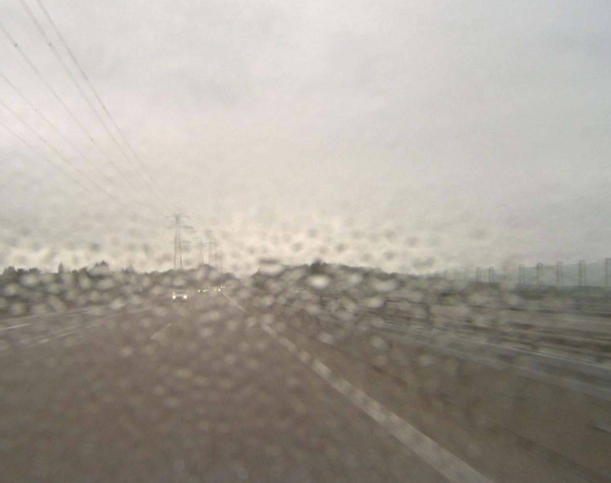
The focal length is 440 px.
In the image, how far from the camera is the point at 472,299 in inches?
1867

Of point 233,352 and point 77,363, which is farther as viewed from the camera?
point 233,352

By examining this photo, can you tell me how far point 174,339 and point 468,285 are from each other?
4046 cm

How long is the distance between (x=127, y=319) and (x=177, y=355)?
14238mm

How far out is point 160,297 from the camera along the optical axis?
2716 inches

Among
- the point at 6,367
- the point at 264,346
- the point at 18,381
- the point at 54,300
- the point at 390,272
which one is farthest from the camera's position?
the point at 390,272

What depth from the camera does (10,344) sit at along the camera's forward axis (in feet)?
40.6

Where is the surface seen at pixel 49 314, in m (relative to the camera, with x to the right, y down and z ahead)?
(-18.03, 5.04, 27.55)

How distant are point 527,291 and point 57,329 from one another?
36389 millimetres

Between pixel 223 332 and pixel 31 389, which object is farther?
pixel 223 332

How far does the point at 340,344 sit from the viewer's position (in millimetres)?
11539

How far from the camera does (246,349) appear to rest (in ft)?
37.1

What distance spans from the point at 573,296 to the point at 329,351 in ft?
99.3

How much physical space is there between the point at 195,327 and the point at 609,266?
28.3 m

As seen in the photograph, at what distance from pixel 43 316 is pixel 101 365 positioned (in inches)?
835

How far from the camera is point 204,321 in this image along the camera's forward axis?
20628 mm

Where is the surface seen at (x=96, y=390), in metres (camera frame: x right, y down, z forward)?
(-3.52, 2.47, 6.60)

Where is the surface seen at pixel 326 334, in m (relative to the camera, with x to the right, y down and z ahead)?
(0.51, 2.91, 13.85)

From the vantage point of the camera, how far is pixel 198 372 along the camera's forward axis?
8305 mm

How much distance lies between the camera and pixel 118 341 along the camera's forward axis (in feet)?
42.6

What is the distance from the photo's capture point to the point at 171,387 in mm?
6912

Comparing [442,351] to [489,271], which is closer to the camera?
[442,351]

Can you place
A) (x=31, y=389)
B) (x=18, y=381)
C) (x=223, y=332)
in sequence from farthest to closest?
1. (x=223, y=332)
2. (x=18, y=381)
3. (x=31, y=389)
